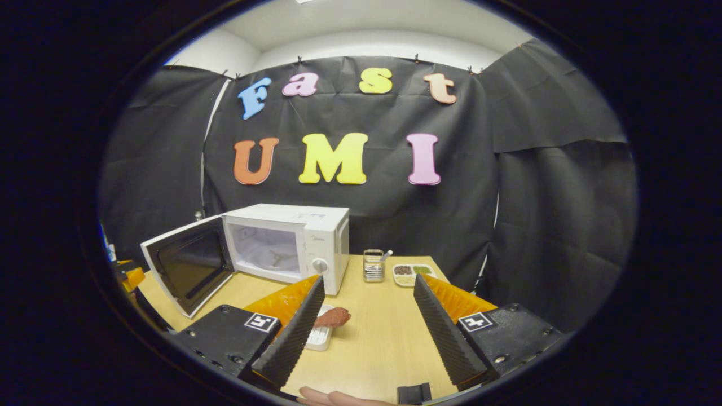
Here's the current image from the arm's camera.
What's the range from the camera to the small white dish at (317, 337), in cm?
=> 28.1
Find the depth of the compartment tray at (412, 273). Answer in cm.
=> 60.8
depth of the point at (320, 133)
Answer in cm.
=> 89.4
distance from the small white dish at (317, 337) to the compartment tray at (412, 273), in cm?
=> 43.1
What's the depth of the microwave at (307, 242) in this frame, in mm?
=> 458
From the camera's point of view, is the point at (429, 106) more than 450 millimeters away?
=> yes
